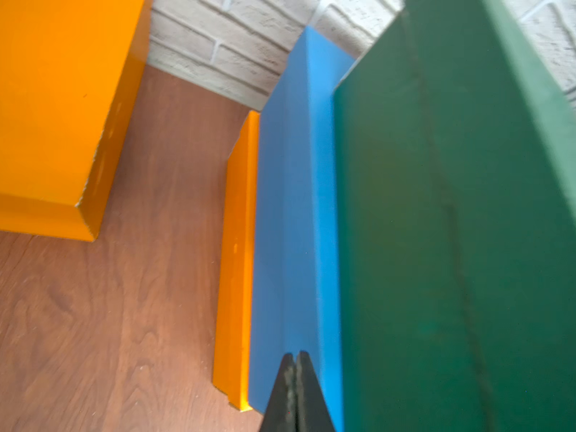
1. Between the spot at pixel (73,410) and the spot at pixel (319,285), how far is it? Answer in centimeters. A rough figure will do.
~29 centimeters
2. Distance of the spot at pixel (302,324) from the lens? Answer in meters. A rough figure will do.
I'd say 0.17 meters.
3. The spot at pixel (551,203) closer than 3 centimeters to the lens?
no
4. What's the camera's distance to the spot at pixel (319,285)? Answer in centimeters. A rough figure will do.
That's 17 centimeters.
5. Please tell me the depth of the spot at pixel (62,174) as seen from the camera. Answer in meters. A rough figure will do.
The camera is 0.21 meters from the spot at pixel (62,174).
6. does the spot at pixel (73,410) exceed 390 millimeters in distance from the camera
no
